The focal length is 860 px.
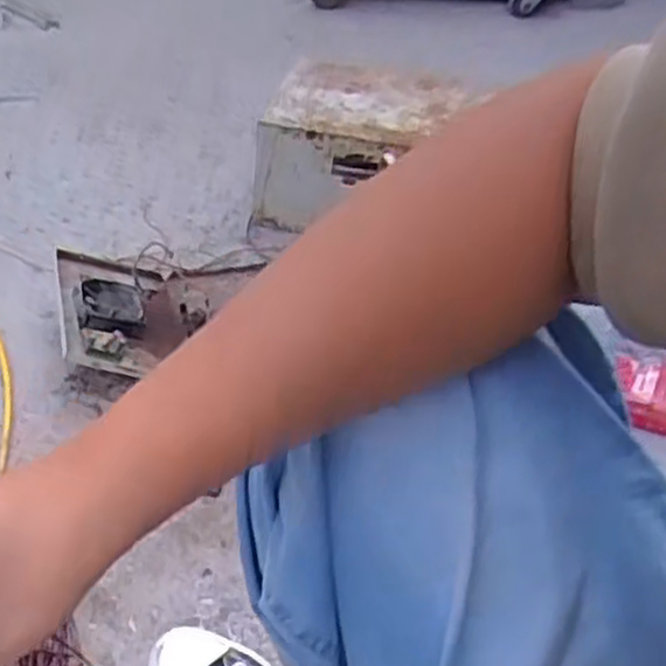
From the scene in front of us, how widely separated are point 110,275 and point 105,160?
0.377m

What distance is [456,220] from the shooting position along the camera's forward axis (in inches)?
14.39

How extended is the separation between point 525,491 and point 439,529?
0.036m

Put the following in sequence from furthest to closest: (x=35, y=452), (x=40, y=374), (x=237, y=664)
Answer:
(x=40, y=374), (x=35, y=452), (x=237, y=664)

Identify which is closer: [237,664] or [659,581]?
[659,581]

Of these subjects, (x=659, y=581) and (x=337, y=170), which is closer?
(x=659, y=581)

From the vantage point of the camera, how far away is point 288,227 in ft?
4.384

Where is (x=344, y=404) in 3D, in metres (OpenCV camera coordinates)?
(0.003, 0.028, 0.329)

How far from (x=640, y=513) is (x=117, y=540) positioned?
0.230 metres

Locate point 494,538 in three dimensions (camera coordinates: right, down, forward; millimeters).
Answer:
(64, 83, 353)

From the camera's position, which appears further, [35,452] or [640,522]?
[35,452]

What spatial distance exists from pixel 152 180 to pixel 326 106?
33.9cm

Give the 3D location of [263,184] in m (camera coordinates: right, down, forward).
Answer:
(-0.105, -0.210, 1.265)

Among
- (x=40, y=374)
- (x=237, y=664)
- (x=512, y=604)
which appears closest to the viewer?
(x=512, y=604)

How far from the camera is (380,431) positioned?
1.167 ft

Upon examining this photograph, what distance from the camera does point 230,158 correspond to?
1398 millimetres

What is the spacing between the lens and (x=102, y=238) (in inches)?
49.51

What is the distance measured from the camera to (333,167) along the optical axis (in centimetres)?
125.4

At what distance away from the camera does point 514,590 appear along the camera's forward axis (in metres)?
0.356

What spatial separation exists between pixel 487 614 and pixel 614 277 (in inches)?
6.06

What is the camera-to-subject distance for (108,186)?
1366 mm

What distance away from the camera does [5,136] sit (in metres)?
1.389

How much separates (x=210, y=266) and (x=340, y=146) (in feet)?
0.771
